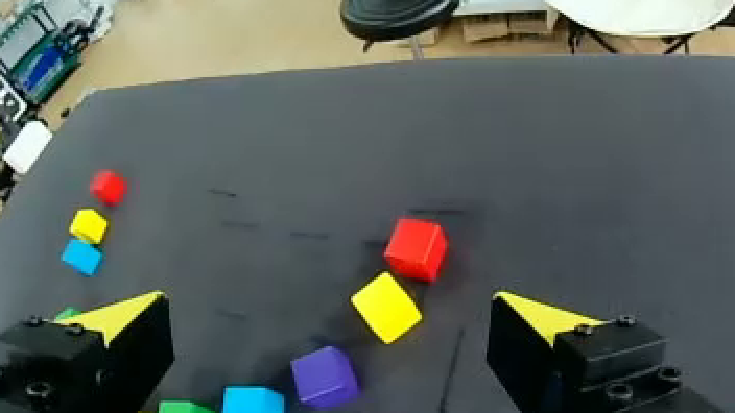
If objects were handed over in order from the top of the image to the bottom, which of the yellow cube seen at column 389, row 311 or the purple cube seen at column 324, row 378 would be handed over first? the yellow cube
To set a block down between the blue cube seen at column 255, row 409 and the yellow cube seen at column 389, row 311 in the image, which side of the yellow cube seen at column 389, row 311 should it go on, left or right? left
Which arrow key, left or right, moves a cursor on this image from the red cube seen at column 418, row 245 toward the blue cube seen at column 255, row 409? left
